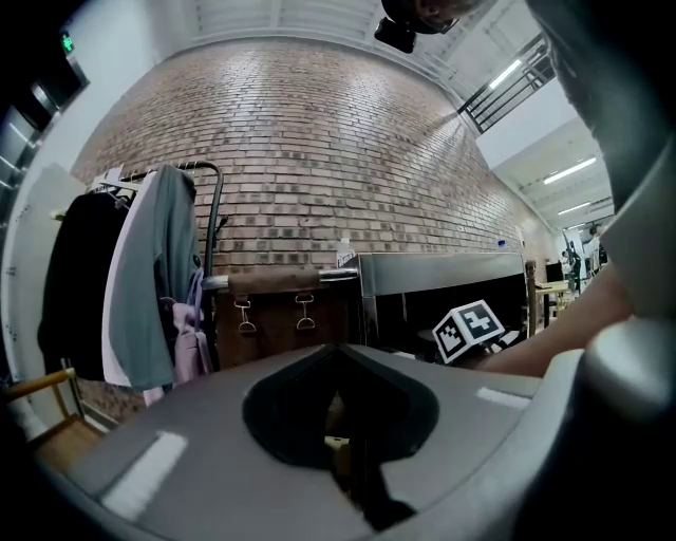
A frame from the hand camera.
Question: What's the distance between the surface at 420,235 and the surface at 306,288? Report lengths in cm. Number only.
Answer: 91.5

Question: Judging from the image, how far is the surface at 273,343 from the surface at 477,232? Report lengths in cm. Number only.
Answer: 170.7

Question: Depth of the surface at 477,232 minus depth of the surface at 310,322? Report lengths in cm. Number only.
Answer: 88.4

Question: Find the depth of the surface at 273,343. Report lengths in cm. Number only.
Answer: 25.4

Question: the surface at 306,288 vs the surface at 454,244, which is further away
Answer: surface at 454,244

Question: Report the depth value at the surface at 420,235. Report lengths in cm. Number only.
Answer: 92.6

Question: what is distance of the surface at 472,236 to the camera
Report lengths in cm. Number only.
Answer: 111.1

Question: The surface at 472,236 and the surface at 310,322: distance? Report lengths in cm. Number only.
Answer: 151.4

